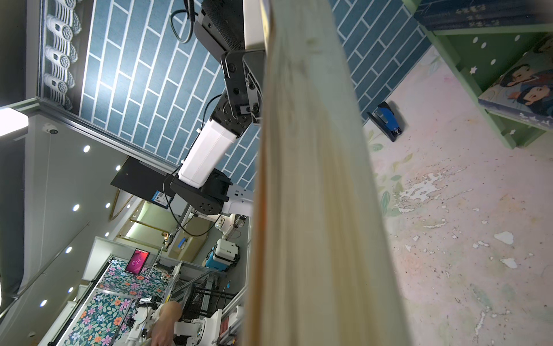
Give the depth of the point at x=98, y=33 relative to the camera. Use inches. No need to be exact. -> 21 inches
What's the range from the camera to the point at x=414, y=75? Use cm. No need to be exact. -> 60 centimeters
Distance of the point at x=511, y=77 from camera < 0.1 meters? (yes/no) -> No
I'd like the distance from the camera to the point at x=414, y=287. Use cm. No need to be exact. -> 37 centimeters
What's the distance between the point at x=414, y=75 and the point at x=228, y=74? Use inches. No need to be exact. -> 25 inches
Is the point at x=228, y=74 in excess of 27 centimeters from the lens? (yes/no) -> No
